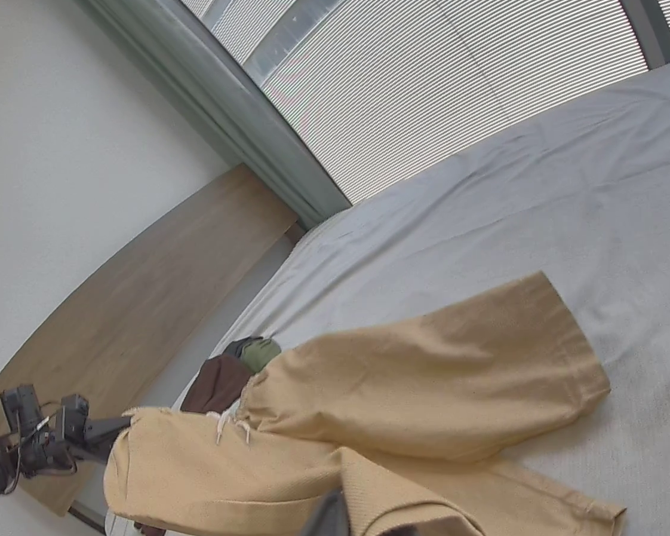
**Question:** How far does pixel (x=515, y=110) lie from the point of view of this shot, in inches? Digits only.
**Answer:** 38.2

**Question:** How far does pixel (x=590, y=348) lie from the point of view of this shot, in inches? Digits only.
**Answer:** 7.3

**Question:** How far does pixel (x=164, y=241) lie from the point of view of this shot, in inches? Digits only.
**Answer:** 43.3

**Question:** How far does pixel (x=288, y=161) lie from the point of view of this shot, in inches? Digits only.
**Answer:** 53.7

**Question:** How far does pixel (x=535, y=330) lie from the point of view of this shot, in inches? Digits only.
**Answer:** 9.1

